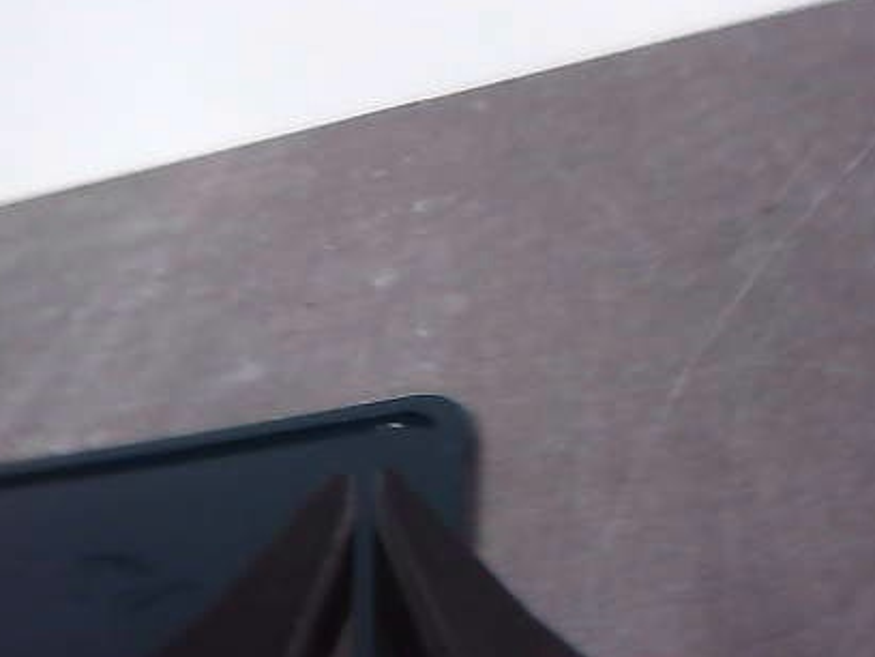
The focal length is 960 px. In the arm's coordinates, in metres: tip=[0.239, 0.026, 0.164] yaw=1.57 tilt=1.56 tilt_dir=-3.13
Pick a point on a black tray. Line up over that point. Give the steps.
Black tray: pixel (86, 559)
Where the gripper would land: below the image
Offset right in the image ≈ -0.151 m
Offset up in the image ≈ 0.190 m
Image right, in the arm's axes = (cos(yaw), sin(yaw)) = (cos(1.57), sin(1.57)) = (0.001, 1.000)
Image up, in the arm's axes = (-sin(yaw), cos(yaw)) = (-1.000, 0.001)
Move = offset right · image right + offset up · image up = -0.151 · (0.001, 1.000) + 0.190 · (-1.000, 0.001) = (-0.190, -0.151) m
Goal = tip + move = (0.239, 0.026) + (-0.190, -0.151) = (0.049, -0.125) m
Distance to move = √((-0.190)² + (-0.151)²) = 0.243 m
Lined up before moving (within 0.02 m)? 0.243 ≥ 0.02, so no
